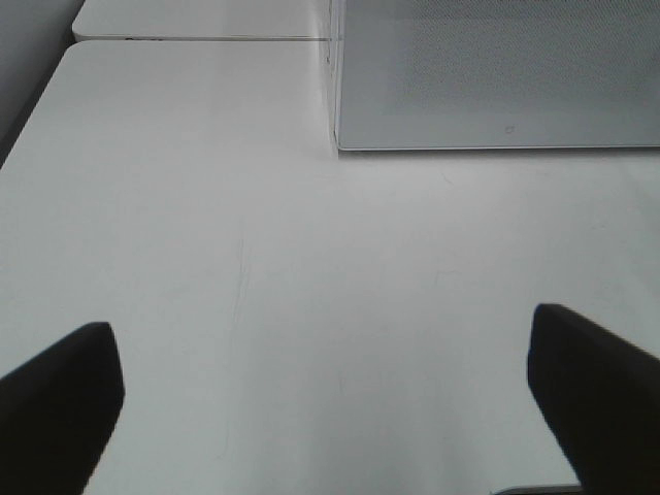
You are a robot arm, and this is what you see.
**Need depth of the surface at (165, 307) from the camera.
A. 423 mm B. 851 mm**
A.

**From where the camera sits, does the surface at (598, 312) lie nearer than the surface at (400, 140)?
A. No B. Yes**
B.

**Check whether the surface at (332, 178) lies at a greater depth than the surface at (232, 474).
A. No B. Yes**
B.

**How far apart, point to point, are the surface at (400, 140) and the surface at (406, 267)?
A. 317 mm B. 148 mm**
B.

